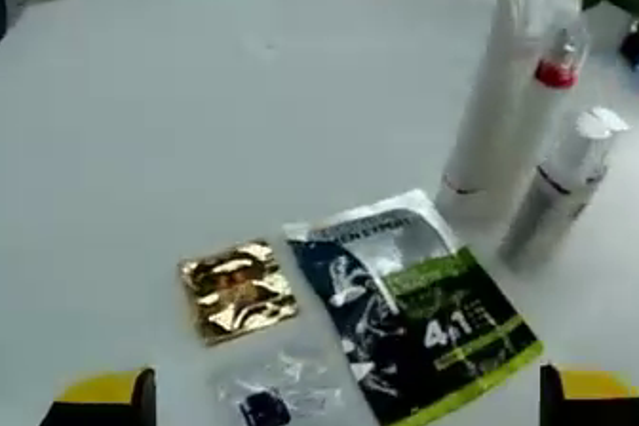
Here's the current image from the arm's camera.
Does the gold foil sachet surpass 20 mm in width? Yes.
